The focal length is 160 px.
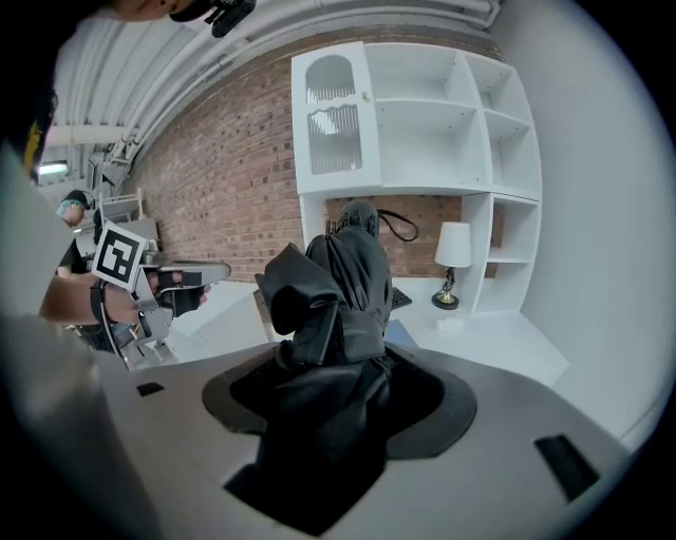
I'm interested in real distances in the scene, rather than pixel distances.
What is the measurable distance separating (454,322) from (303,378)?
2.057 feet

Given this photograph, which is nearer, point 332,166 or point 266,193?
point 332,166

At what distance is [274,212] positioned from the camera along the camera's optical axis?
93.0 cm

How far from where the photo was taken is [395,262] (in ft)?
2.830

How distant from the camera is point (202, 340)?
0.622m

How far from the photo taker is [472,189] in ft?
1.386

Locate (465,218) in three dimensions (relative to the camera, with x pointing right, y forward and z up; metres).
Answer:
(0.583, 0.598, 0.222)

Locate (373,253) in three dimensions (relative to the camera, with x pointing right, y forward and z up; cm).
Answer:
(2.5, 10.9, 1.0)

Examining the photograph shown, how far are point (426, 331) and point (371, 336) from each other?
564 mm

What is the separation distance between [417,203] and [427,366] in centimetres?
85.4

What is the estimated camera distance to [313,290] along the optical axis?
92 millimetres

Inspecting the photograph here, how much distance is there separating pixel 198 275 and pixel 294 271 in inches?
7.41

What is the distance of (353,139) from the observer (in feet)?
1.474

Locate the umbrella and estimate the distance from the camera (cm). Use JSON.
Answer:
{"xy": [341, 301], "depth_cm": 9.5}

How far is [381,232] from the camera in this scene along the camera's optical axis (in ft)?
2.720

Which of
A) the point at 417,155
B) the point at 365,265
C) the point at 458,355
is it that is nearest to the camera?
the point at 365,265

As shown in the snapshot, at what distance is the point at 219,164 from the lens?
89.2 cm

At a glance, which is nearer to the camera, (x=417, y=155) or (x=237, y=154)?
(x=417, y=155)
